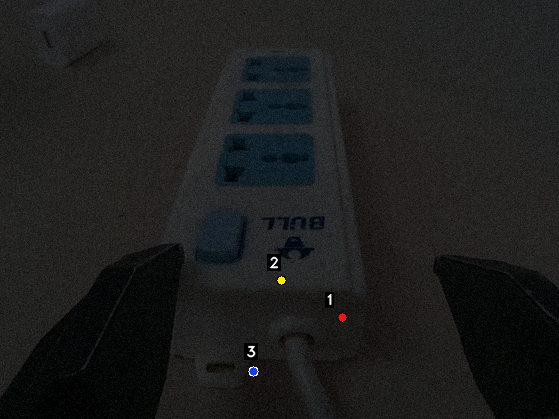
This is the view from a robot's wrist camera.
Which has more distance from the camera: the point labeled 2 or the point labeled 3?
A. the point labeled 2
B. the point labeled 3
B.
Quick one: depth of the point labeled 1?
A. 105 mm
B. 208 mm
A.
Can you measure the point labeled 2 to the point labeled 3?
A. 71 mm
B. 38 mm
B.
